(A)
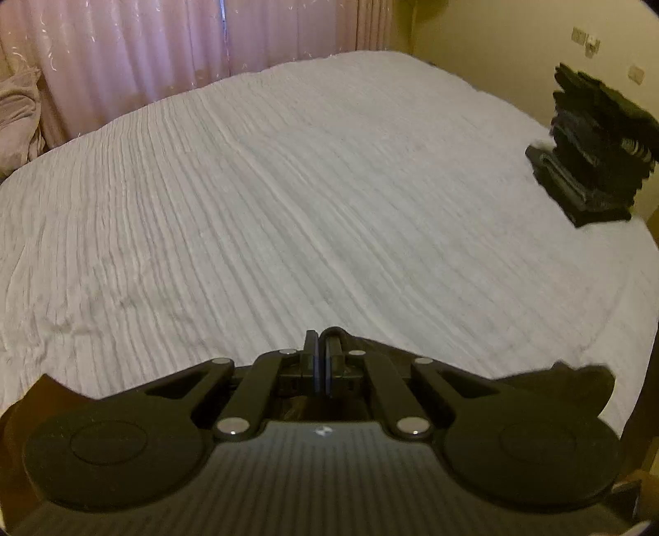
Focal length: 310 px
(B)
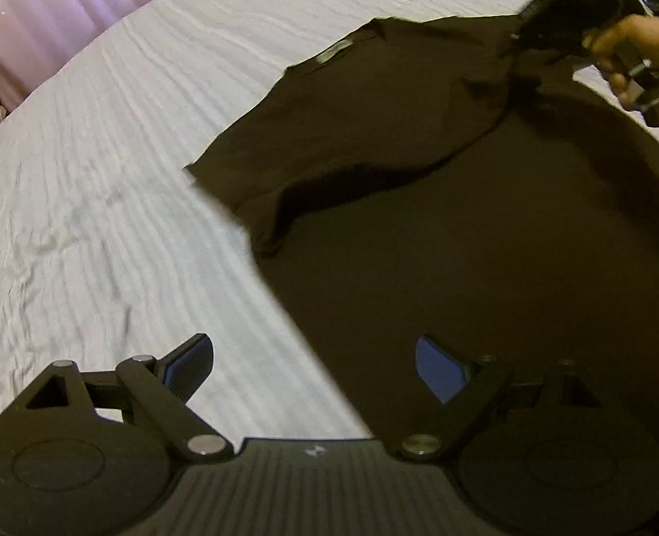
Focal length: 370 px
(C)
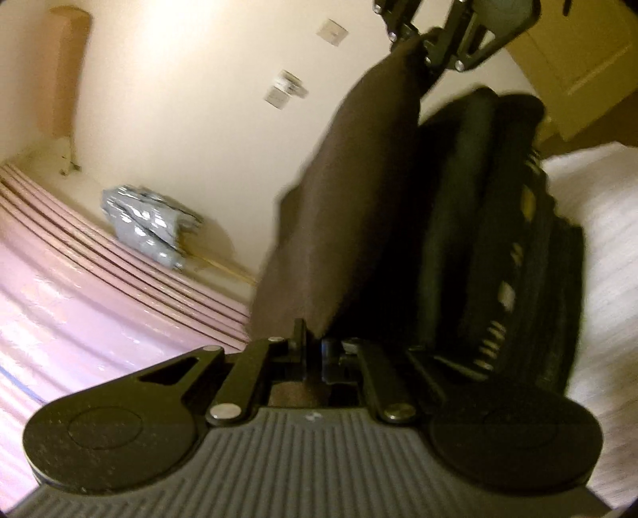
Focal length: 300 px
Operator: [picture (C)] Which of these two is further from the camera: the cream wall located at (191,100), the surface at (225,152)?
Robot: surface at (225,152)
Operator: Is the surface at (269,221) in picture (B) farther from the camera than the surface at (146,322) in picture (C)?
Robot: no
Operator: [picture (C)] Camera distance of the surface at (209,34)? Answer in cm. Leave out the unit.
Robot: 98.3
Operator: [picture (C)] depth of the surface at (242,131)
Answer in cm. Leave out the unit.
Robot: 136.0
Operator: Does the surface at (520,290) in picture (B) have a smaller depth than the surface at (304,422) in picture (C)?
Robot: no
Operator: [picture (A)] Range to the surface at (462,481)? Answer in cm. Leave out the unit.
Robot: 4.3
